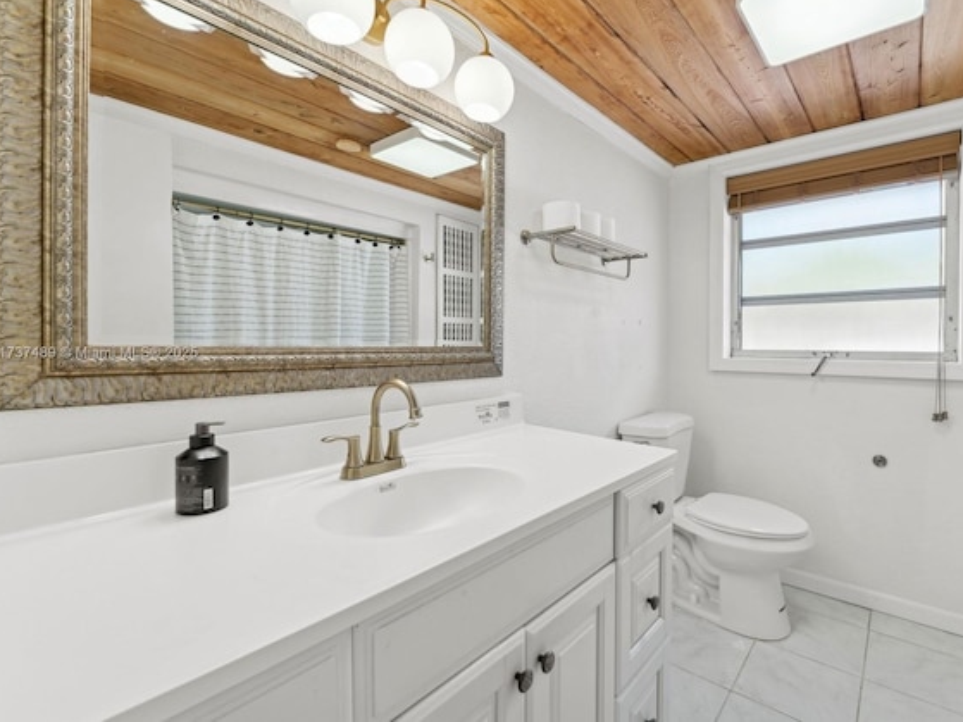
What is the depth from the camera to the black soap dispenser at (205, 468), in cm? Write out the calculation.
Opposite edges: (201, 421), (201, 515)
Physical size parallel to the image plane: about 15.8 cm
Size in pixels = 515 - 421 = 94 px
Focal length: about 470 px
Distance from the camera = focal length * physical size / size in pixels = 470 * 15.8 / 94 = 79.0 cm
